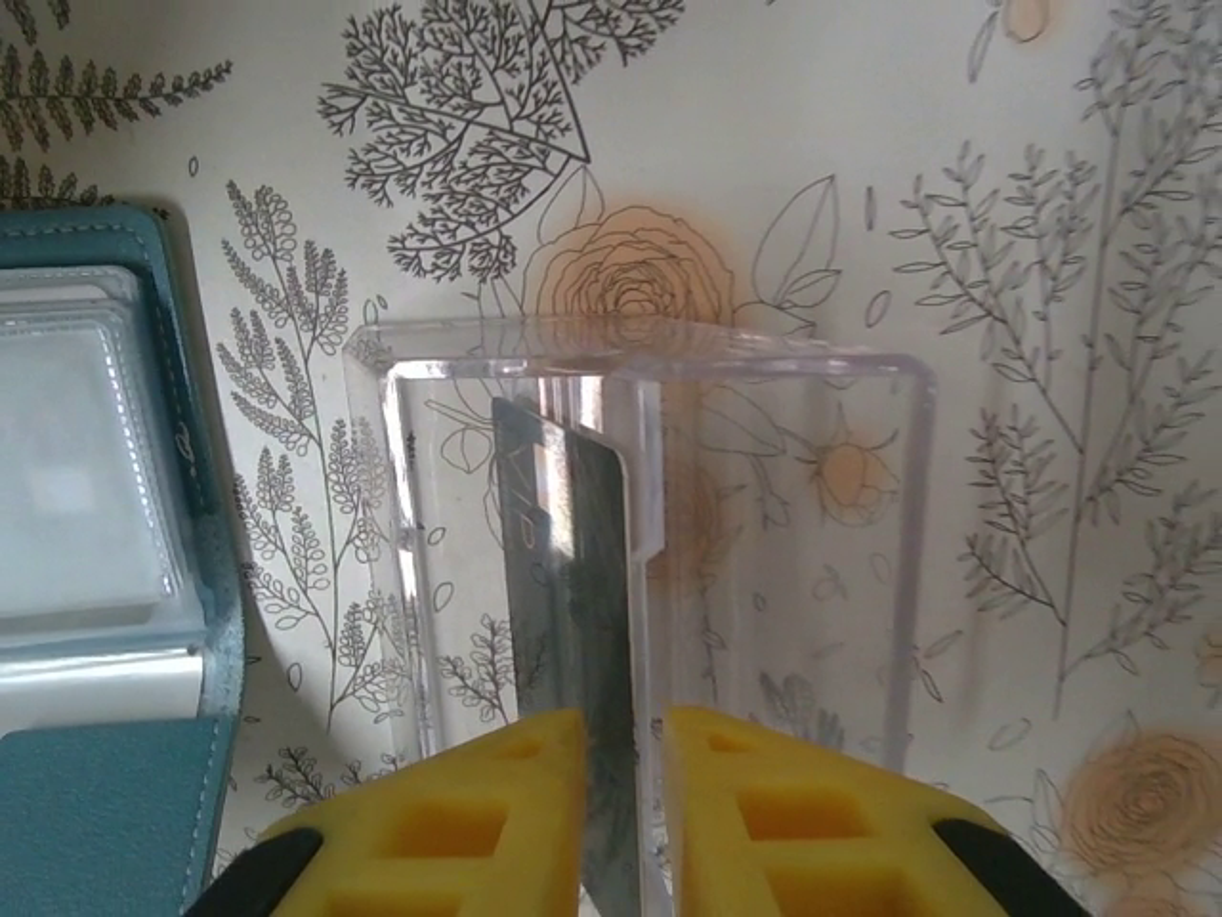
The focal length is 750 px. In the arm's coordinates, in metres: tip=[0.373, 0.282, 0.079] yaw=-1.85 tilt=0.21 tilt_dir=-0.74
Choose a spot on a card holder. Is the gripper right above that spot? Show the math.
Card holder: pixel (121, 610)
Where the gripper would land: (591, 555)
Offset right in the picture ≈ -0.090 m
Offset up in the picture ≈ -0.004 m
Picture right, in the arm's axes = (cos(yaw), sin(yaw)) = (cos(-1.85), sin(-1.85)) = (-0.276, -0.961)
Picture up, in the arm's axes = (-sin(yaw), cos(yaw)) = (0.961, -0.276)
Move = offset right × picture right + offset up × picture up = -0.090 × (-0.276, -0.961) + (-0.004) × (0.961, -0.276) = (0.021, 0.088) m
Goal = tip + move = (0.373, 0.282) + (0.021, 0.088) = (0.394, 0.370) m
Length of the move = √(0.021² + 0.088²) = 0.090 m
Lined up (within 0.02 m)? 0.090 ≥ 0.02, so no
